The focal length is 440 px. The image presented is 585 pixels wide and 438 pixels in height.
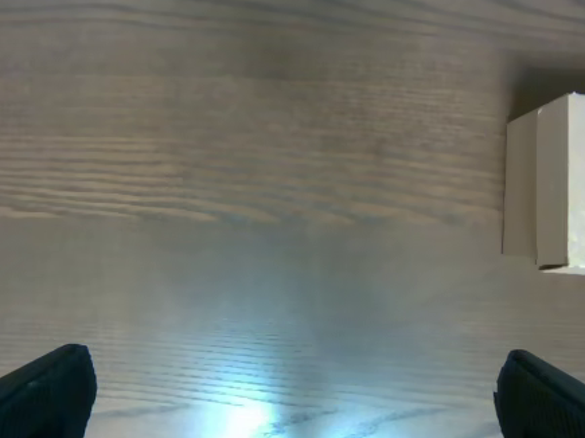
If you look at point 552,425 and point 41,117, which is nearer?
point 552,425

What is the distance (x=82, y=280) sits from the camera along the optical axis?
0.43m

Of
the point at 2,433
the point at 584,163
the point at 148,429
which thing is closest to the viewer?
the point at 2,433

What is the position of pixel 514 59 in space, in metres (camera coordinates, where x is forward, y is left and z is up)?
(0.443, -0.228, 0.164)

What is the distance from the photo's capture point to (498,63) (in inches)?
17.44

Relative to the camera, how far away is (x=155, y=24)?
17.43 inches

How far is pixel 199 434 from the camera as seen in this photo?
423 millimetres

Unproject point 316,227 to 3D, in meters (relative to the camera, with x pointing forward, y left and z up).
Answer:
(0.433, -0.024, -0.009)

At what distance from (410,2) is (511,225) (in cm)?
24.8

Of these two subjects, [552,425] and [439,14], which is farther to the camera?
[439,14]

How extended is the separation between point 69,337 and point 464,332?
388 mm

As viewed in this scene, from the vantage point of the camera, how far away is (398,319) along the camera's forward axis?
1.411 ft

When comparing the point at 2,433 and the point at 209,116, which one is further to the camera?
the point at 209,116

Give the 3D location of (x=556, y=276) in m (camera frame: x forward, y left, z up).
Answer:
(0.434, -0.264, -0.057)

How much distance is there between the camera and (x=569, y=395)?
7.3 centimetres

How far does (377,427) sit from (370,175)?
0.25 meters

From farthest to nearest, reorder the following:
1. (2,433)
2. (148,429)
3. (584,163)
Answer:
(148,429) → (584,163) → (2,433)

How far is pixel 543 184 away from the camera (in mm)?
368

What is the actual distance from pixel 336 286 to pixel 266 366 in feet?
0.34

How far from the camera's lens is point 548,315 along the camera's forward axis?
43.2 cm

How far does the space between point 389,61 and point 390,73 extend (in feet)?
0.04

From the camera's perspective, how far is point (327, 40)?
0.44 metres

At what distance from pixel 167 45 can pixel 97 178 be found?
152 millimetres
